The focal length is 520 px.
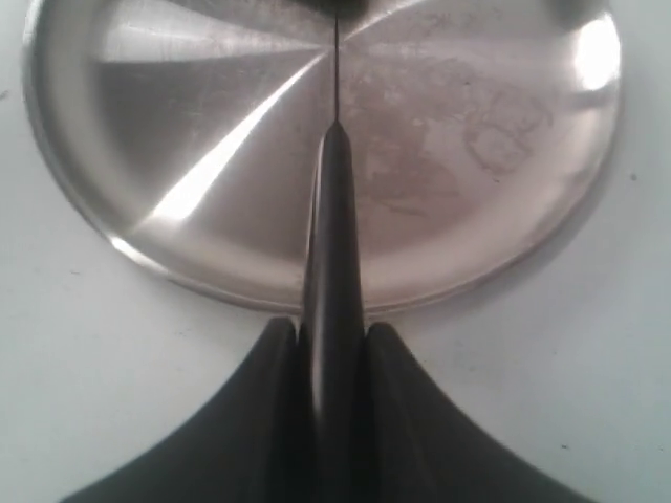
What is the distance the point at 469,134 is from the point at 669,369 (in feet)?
0.404

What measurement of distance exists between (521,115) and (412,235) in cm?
8.0

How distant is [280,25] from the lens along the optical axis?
25.4 cm

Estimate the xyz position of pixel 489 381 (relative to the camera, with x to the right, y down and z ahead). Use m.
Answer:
(0.059, 0.058, 0.197)

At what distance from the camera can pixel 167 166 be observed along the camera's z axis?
225 mm

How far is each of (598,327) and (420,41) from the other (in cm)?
15.3

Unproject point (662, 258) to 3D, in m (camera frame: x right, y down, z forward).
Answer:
(0.136, 0.012, 0.216)

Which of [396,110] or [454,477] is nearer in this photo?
[454,477]

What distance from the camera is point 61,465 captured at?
0.182m

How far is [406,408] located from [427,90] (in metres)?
0.190

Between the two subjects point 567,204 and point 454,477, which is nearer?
point 454,477

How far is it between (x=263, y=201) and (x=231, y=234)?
0.78 inches

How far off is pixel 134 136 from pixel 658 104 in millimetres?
241

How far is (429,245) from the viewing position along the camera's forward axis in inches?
8.47

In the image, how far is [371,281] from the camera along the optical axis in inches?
8.21

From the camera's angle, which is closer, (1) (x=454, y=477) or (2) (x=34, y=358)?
(1) (x=454, y=477)

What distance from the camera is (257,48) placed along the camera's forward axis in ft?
0.818

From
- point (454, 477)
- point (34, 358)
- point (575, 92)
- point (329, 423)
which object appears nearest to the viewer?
point (454, 477)

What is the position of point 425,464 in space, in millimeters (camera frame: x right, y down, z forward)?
(12, 30, 67)

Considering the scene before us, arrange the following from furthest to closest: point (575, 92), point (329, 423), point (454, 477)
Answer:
point (575, 92) > point (329, 423) > point (454, 477)

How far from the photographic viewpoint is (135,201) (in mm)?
215

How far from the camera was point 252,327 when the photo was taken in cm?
20.2

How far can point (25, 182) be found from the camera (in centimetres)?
22.4
